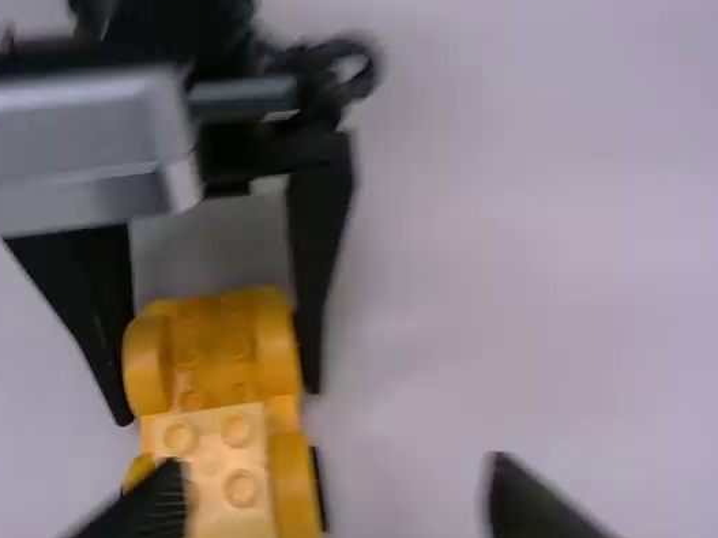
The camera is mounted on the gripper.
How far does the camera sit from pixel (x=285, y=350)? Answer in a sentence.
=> By my estimate, pixel (x=285, y=350) is 17.3 centimetres from the camera.
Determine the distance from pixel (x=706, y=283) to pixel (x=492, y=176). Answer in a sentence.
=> The 3D distance between pixel (x=706, y=283) and pixel (x=492, y=176) comes to 9.9 centimetres.
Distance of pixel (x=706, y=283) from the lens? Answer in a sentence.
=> Pixel (x=706, y=283) appears at a camera distance of 22.8 centimetres.
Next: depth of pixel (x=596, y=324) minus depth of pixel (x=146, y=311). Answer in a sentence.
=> Relative to pixel (x=146, y=311), pixel (x=596, y=324) is further back by 3.1 centimetres.
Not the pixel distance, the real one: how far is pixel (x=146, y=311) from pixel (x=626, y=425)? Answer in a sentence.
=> The vector from pixel (x=146, y=311) to pixel (x=626, y=425) has a length of 17.9 centimetres.
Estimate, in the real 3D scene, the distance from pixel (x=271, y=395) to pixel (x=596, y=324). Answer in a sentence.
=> The actual distance between pixel (x=271, y=395) and pixel (x=596, y=324) is close to 13.2 centimetres.
